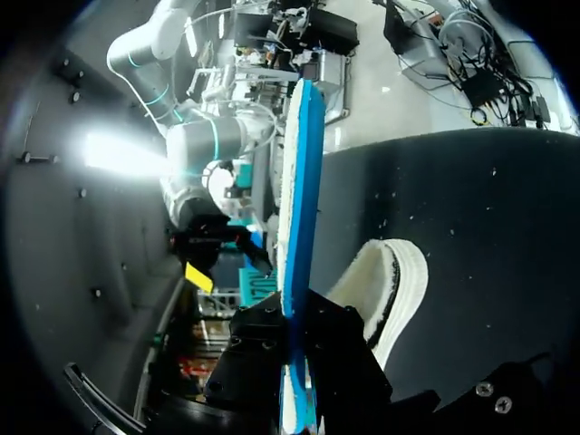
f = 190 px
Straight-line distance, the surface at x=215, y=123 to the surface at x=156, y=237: 4545 mm.
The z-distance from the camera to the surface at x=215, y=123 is 322 mm.
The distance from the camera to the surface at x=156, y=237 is 3607 mm.
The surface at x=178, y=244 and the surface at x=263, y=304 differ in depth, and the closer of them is the surface at x=263, y=304.
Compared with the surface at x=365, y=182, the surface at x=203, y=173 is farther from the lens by 115 mm.
